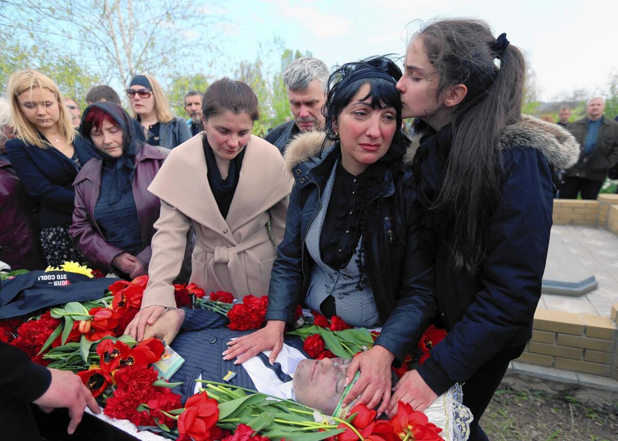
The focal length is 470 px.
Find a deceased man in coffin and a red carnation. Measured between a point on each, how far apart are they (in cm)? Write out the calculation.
Deceased man in coffin: at (278, 375), depth ~ 116.5 cm
Red carnation: at (35, 336), depth ~ 126.1 cm
Gap across the image ~ 66.8 cm
Depth gap = 126.1 - 116.5 = 9.6 cm
Total distance = sqrt(gap across the image**2 + depth gap**2) = sqrt(66.8**2 + 9.6**2) = 67.5 cm
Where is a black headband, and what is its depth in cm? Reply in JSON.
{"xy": [365, 74], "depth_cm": 117.3}
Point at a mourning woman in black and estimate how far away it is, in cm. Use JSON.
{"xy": [352, 230], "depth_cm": 123.2}
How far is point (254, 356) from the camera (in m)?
1.20
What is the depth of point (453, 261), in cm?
112.5
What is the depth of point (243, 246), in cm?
160.0
